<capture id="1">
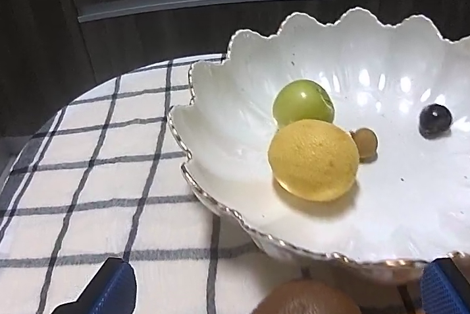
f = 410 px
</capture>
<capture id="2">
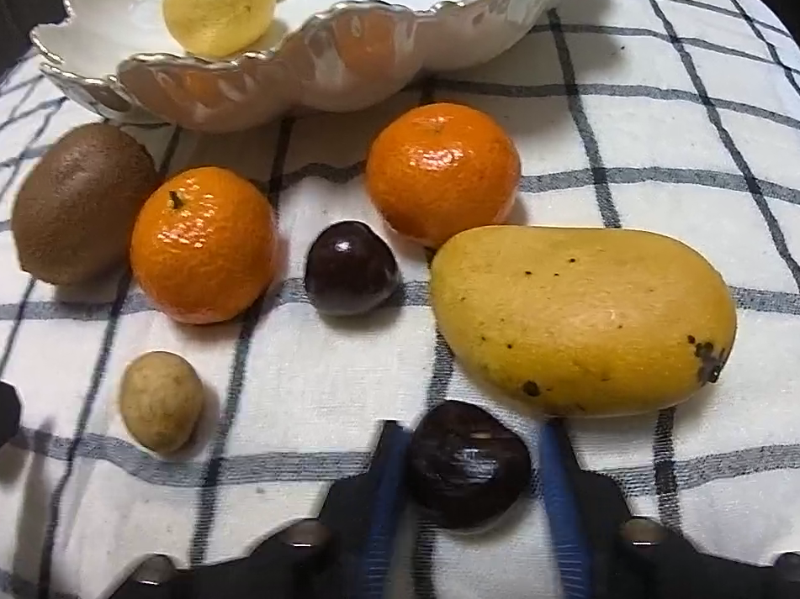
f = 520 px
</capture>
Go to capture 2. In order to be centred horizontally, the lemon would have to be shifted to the right.
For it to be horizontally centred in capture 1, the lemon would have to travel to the left.
